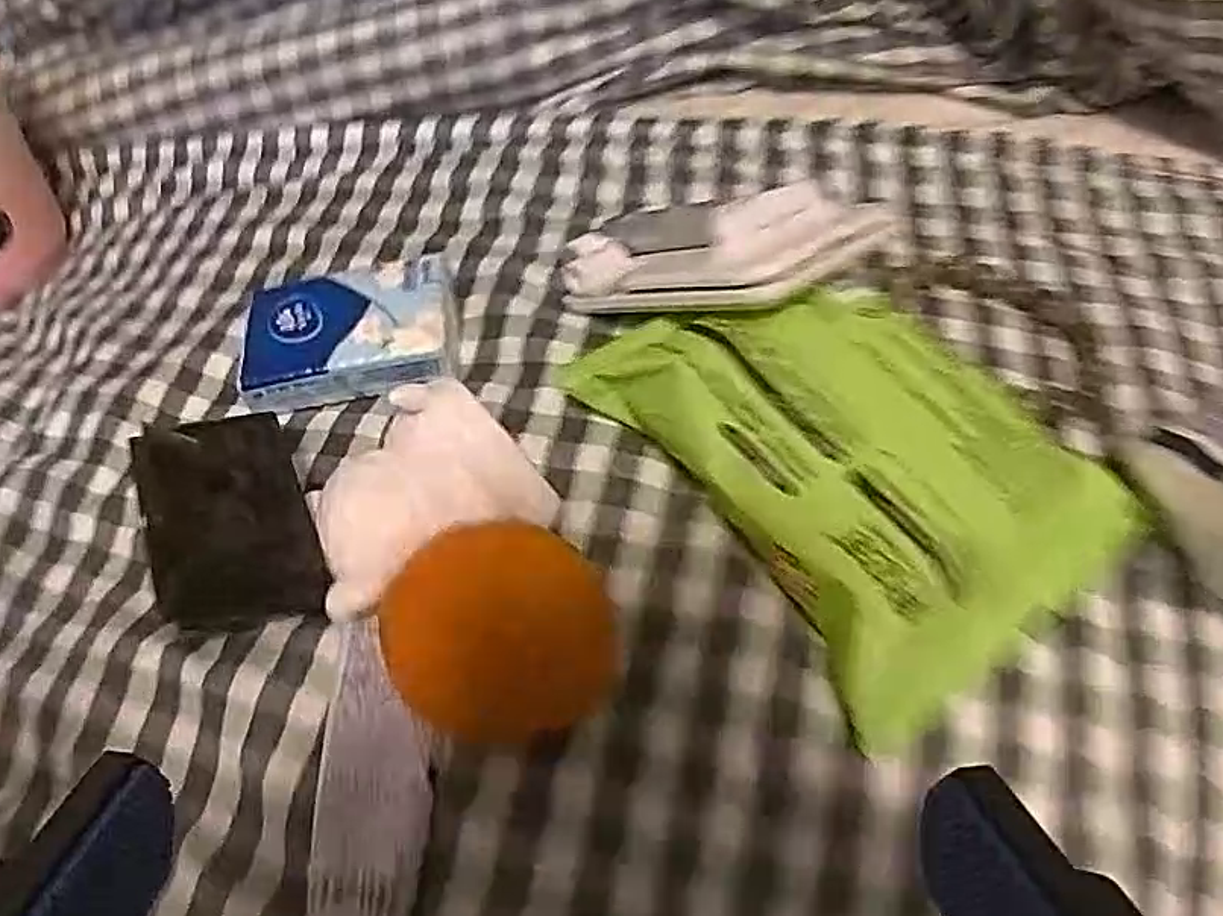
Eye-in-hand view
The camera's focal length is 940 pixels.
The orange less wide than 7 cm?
yes
